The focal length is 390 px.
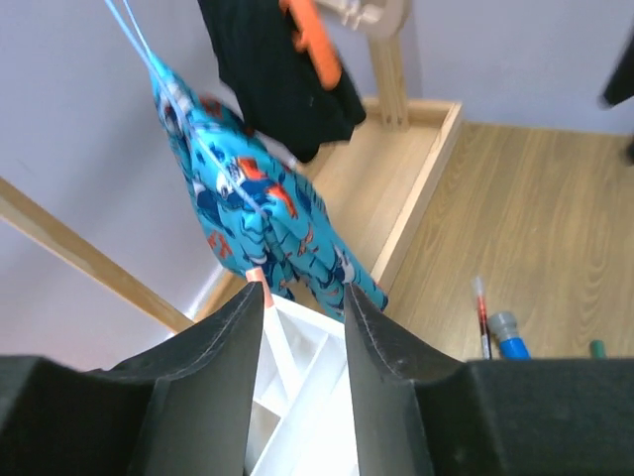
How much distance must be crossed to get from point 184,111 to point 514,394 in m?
0.35

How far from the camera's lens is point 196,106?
34.0 centimetres

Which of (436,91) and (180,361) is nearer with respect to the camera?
(180,361)

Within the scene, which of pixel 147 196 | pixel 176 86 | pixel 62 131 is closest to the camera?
pixel 176 86

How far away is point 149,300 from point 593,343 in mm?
479

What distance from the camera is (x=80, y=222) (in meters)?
0.49

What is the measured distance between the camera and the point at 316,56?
0.27 m

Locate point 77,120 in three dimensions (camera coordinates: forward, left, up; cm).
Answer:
(45.5, 28.7, 14.5)

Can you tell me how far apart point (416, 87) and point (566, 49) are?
0.26 meters

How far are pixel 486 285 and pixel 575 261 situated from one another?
115 millimetres

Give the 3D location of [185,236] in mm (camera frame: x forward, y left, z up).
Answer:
(629, 217, 10)

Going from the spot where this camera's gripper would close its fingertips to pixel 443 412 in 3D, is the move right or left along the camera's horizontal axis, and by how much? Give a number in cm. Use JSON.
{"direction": "right", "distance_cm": 2.1}

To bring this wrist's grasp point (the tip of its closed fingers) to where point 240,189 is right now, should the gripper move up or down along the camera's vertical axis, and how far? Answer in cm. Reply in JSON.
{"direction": "up", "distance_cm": 5.8}

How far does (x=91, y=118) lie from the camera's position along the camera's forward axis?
1.536ft

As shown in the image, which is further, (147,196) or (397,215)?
(397,215)

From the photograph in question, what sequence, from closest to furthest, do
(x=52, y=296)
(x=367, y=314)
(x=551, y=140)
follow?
(x=367, y=314) < (x=52, y=296) < (x=551, y=140)

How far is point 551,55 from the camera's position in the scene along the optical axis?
592mm

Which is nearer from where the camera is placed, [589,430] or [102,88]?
[589,430]

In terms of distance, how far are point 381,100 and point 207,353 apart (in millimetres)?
691

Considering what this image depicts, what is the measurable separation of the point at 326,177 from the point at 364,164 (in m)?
0.07

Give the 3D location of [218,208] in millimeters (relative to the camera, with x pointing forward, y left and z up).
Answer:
(318, 83, 28)

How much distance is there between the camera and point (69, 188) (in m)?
0.47

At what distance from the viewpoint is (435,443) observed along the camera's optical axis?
4.8 cm

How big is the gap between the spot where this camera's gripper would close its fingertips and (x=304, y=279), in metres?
0.25

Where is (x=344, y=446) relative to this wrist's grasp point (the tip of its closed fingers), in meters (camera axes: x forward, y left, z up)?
(0.125, -0.024, -0.126)

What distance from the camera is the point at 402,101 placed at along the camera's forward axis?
691 mm

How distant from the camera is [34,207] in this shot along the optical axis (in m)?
0.24
